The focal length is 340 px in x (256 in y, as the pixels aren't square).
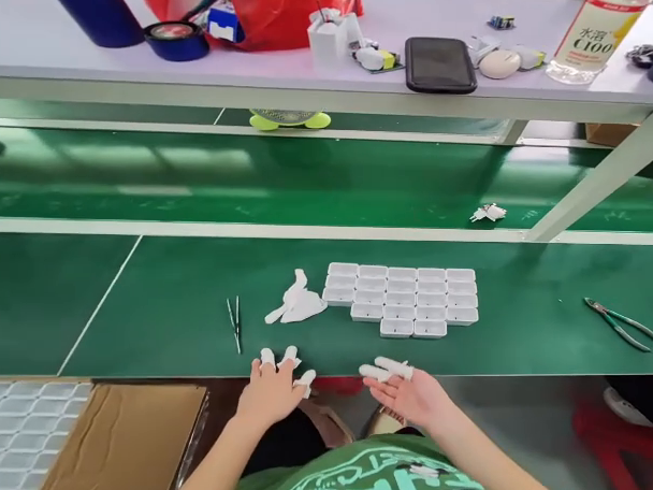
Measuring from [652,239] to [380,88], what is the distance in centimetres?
80.9

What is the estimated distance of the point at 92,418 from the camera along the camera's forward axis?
2.341ft

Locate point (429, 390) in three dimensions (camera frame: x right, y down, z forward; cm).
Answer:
(15.0, 27.9, 48.9)

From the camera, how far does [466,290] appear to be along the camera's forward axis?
606 millimetres

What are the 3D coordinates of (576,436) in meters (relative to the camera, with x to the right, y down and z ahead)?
(0.870, 0.896, 1.085)

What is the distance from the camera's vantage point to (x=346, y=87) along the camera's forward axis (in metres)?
0.393

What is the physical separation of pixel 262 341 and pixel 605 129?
1.177 metres

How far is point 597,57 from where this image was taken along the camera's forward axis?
0.300 metres

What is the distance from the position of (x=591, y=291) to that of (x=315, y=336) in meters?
0.577

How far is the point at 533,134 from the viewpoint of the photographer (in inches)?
38.19

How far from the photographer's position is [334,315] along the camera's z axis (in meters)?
0.680

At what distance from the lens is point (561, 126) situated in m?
1.008

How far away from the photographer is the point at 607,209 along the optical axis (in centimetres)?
75.1

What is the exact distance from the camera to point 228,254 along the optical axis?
2.552 ft

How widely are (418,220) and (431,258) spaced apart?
0.122 m

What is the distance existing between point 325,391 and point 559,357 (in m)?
0.810

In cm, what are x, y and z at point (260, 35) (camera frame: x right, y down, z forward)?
(-7.6, -32.6, 39.3)

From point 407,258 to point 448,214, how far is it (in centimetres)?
19.4
